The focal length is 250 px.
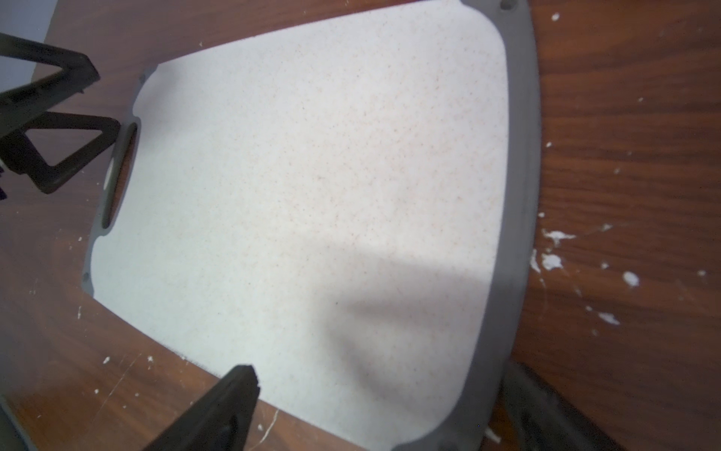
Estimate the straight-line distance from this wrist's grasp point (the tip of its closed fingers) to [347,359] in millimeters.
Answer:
31

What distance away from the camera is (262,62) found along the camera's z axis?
0.609 ft

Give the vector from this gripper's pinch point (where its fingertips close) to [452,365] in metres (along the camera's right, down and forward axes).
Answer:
(0.033, 0.003, 0.009)

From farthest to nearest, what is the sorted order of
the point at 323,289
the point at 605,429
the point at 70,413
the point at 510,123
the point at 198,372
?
the point at 70,413, the point at 198,372, the point at 323,289, the point at 510,123, the point at 605,429

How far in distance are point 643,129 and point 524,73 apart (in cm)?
4.9

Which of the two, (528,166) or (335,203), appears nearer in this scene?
(528,166)

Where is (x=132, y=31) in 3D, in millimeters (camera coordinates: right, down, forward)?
(-286, -217, 301)

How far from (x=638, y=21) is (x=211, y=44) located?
28.9cm

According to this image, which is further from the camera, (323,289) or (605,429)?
(323,289)

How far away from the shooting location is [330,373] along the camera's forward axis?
126 mm

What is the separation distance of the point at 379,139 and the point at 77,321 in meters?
0.320

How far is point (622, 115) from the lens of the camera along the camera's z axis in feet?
0.325

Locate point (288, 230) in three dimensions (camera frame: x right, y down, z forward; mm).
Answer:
(-48, 2, 148)

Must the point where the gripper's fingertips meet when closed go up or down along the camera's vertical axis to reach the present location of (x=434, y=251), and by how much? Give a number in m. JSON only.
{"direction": "up", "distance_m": 0.040}

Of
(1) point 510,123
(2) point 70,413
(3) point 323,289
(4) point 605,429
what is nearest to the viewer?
(4) point 605,429

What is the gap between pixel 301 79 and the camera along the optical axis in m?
0.166

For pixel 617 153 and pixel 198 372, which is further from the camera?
pixel 198 372

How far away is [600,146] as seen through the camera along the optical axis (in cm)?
10.0

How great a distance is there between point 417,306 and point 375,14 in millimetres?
158

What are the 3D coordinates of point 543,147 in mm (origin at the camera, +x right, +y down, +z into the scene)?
(73, -31, 107)

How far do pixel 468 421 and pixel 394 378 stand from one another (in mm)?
32

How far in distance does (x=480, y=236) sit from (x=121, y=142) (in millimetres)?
337

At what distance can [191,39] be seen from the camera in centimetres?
24.1

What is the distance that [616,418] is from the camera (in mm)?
85

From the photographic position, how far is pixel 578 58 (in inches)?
4.26

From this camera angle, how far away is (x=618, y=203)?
94mm

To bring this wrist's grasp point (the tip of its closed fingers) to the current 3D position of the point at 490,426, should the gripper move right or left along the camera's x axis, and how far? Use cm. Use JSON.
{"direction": "right", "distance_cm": 4.6}
